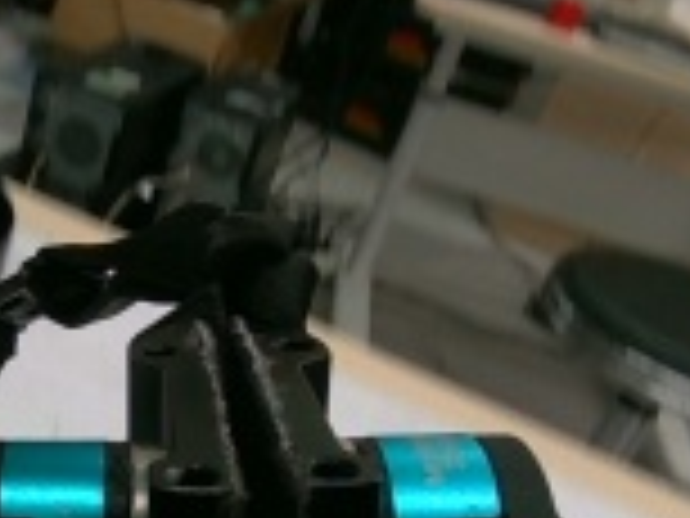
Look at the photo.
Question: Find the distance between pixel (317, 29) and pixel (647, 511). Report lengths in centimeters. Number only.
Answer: 253.7

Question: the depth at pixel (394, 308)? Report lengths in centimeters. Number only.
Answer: 207.7

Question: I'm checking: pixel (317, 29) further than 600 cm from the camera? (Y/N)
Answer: N.

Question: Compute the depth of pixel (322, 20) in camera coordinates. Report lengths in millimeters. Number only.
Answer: 2801

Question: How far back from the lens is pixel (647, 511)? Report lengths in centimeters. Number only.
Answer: 38.1

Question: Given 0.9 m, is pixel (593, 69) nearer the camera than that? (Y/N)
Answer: N.

